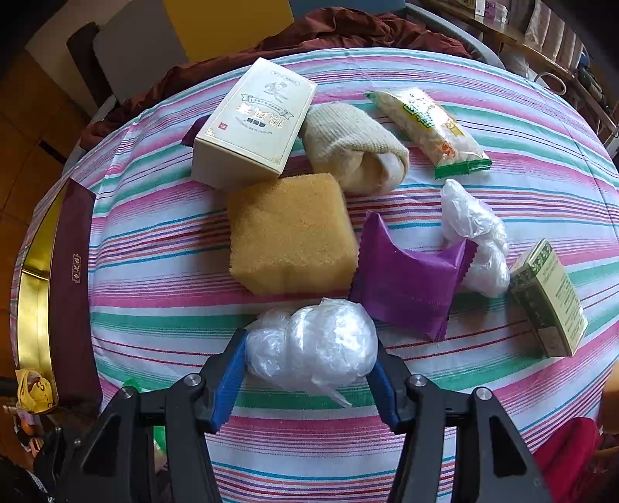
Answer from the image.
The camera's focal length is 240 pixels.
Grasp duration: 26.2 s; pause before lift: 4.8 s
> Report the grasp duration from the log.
The grasp duration is 26.2 s.
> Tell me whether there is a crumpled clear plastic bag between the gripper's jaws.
Yes, a crumpled clear plastic bag is between the jaws.
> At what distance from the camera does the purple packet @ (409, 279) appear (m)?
About 0.096 meters.
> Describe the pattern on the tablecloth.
Multicoloured stripes
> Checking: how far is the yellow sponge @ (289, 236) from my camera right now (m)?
About 0.112 meters.
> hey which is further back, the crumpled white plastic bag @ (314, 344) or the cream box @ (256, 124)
The cream box.
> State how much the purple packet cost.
The photo can't show what the purple packet cost.
